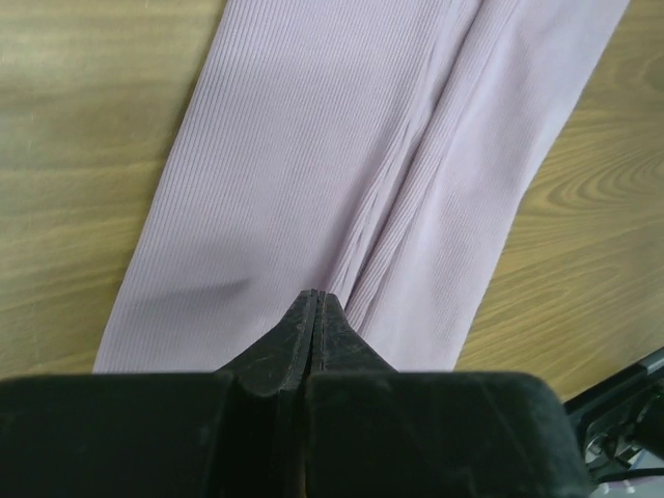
Query: What's the range from the camera to pixel x=408, y=58 (centimeters)?
Result: Around 17.3 cm.
Query: Looking at this photo, what's the depth of pixel x=450, y=136 (centimeters)?
Result: Around 18.9 cm.
Query: what is distance of pixel x=349, y=211 to the camera
Answer in centimeters.
Result: Around 18.2 cm.
